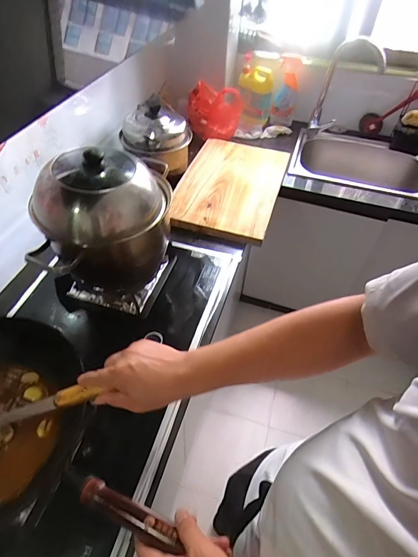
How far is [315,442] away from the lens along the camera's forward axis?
1.301 feet

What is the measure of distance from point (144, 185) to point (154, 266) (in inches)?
6.93

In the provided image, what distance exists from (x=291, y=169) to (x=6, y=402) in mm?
1164

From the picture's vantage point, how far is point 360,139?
1509 mm

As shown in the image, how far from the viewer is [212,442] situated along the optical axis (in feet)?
4.417

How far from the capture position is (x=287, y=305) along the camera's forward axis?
1.853m

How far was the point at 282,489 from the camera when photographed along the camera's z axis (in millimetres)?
376

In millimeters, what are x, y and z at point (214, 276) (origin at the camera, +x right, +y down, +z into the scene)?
(15, -5, 929)

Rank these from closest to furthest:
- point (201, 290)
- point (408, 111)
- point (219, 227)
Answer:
point (201, 290) < point (219, 227) < point (408, 111)

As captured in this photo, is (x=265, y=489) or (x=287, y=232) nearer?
(x=265, y=489)

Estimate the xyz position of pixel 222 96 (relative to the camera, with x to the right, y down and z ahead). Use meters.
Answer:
(0.049, -0.676, 1.314)

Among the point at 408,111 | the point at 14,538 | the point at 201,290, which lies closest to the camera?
the point at 14,538

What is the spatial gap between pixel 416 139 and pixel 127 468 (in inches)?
61.96

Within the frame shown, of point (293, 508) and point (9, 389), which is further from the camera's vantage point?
point (9, 389)

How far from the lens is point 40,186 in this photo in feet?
2.213

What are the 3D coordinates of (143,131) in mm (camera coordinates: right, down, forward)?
(-194, -433, 1041)

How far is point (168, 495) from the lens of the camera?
1251 millimetres

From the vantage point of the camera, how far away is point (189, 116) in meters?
1.357

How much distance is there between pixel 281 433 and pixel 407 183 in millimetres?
1245

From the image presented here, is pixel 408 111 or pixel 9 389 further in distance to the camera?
pixel 408 111

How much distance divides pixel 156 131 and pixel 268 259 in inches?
31.99

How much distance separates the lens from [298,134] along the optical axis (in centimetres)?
153.8

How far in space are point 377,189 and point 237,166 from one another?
1.688 feet
